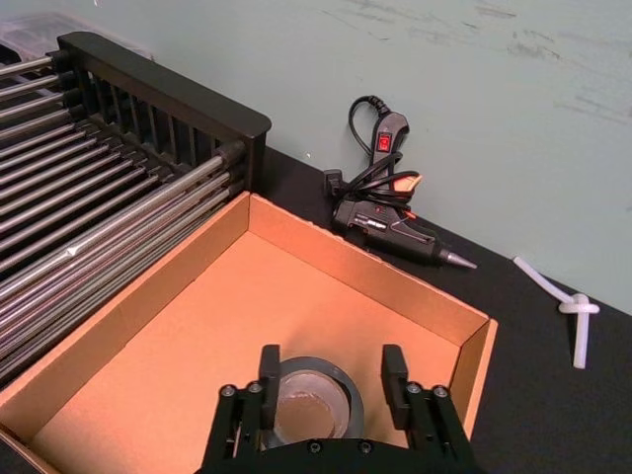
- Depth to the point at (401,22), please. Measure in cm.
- 28.2 centimeters
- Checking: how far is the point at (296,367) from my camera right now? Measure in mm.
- 221 millimeters
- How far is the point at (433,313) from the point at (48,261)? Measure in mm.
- 234 millimeters
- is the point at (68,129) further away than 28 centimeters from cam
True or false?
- true
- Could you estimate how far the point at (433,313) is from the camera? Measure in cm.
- 27.8 centimeters
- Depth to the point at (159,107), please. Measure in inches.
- 12.0 inches
